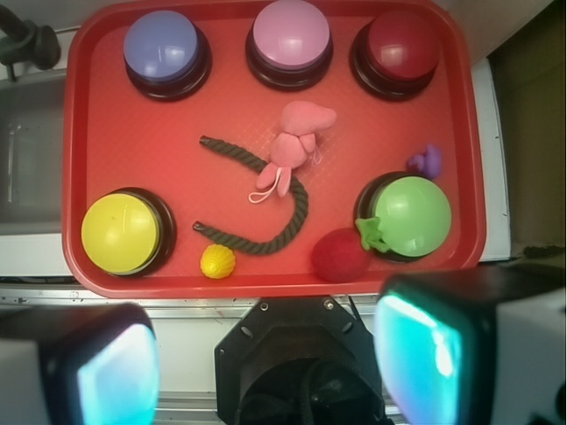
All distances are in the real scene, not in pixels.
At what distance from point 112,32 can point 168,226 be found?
0.218 meters

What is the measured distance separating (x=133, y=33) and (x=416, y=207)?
30.2 centimetres

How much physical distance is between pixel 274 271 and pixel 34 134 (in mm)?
292

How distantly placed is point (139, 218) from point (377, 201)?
210 millimetres

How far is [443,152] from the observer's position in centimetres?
29.4

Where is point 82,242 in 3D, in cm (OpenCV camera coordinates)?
(-16.7, 2.3, 25.5)

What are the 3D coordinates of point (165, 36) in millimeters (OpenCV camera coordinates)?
(-95, -164, 256)

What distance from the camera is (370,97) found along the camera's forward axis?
11.62 inches

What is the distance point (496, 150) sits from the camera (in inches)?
11.80

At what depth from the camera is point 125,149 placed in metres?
0.287

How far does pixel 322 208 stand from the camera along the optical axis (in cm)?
28.9

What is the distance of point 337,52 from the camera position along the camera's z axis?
29.5 centimetres

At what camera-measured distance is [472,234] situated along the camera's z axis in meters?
0.282

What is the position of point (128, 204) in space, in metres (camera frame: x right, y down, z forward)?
(-0.124, -0.011, 0.254)

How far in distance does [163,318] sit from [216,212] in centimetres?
11.7

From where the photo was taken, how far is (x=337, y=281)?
0.265m

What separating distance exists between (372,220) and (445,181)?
10.6 centimetres

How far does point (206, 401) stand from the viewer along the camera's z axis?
0.912 feet
